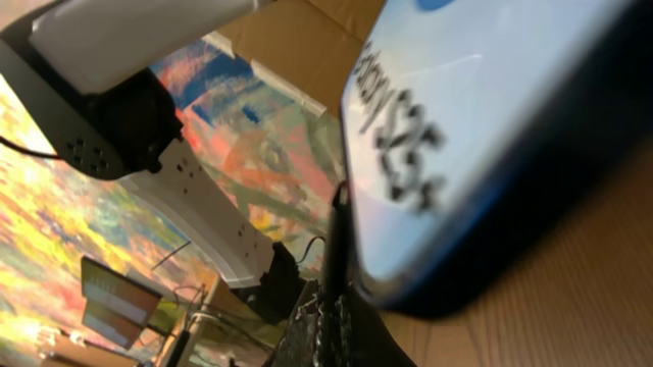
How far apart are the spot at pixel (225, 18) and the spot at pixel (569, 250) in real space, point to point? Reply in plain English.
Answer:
The spot at pixel (569, 250) lies at a distance from the spot at pixel (225, 18) of about 30.6 cm.
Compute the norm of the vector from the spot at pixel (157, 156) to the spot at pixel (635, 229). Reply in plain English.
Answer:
The 3D distance between the spot at pixel (157, 156) and the spot at pixel (635, 229) comes to 38.3 cm.
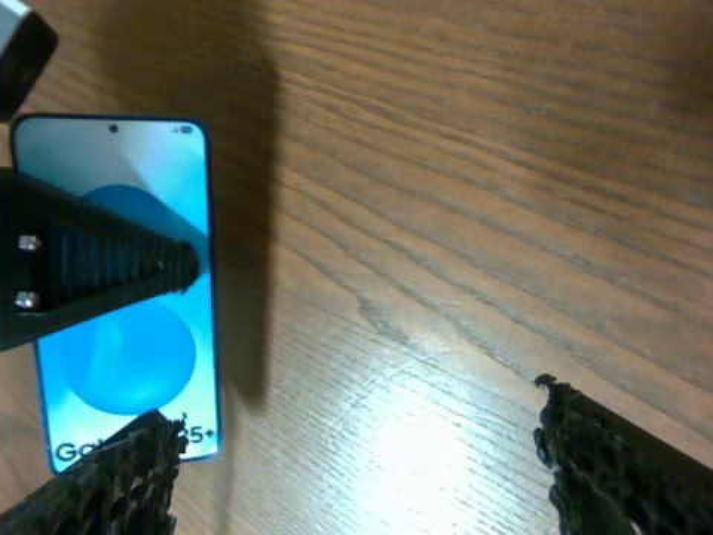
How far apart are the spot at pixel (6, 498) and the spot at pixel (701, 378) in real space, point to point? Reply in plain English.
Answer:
The spot at pixel (701, 378) lies at a distance from the spot at pixel (6, 498) of about 47.2 cm.
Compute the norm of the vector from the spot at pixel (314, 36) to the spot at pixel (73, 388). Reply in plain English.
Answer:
The 3D distance between the spot at pixel (314, 36) and the spot at pixel (73, 388) comes to 19.2 cm.
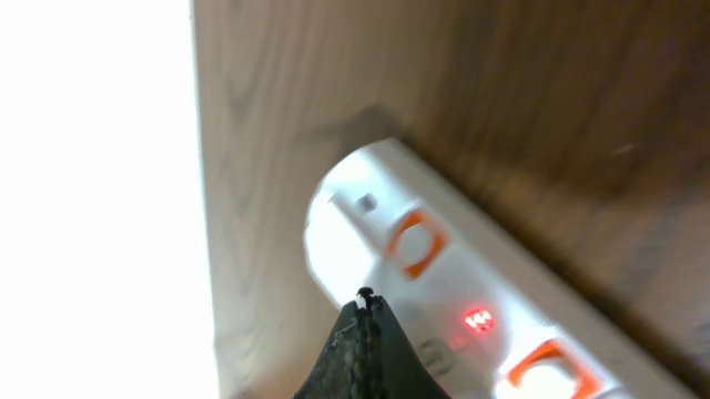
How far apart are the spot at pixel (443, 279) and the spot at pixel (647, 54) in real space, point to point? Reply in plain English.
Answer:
The spot at pixel (647, 54) lies at a distance from the spot at pixel (443, 279) of about 8.2 cm.
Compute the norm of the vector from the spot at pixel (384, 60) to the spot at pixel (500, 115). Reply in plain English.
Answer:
The 3D distance between the spot at pixel (384, 60) and the spot at pixel (500, 115) comes to 5.4 cm.
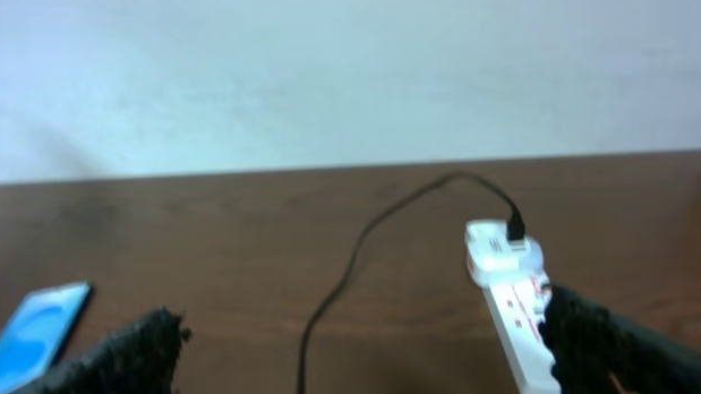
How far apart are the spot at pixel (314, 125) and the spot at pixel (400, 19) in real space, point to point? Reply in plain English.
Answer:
The spot at pixel (400, 19) lies at a distance from the spot at pixel (314, 125) of about 20.9 cm.
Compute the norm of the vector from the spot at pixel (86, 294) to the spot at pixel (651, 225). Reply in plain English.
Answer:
The 3D distance between the spot at pixel (86, 294) and the spot at pixel (651, 225) comes to 69.8 cm.
